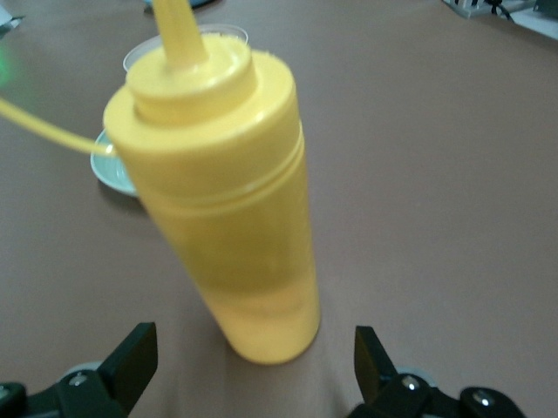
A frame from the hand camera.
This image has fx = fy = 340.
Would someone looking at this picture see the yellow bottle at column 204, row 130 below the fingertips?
No.
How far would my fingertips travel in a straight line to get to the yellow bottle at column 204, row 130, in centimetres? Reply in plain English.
The yellow bottle at column 204, row 130 sits 11.1 centimetres from the gripper's fingertips.
